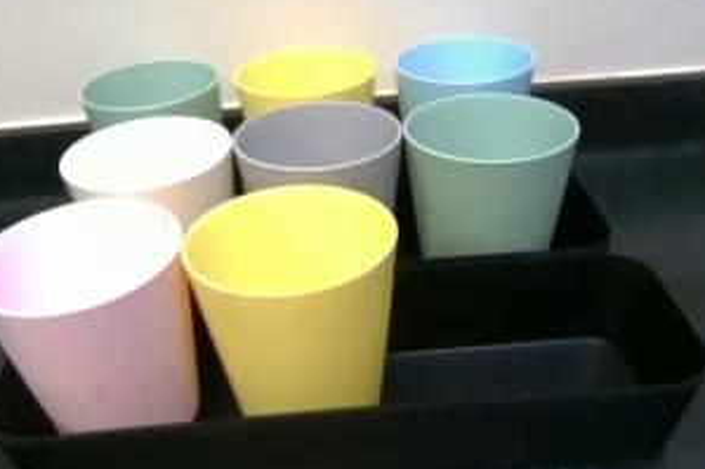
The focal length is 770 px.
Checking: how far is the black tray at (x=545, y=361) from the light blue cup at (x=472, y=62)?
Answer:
19.7 centimetres
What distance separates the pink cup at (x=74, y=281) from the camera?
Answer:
29.8 centimetres
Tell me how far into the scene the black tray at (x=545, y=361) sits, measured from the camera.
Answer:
33.3 centimetres
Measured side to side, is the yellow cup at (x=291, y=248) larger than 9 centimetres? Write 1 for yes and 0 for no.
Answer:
0
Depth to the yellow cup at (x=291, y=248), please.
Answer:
30.3 centimetres
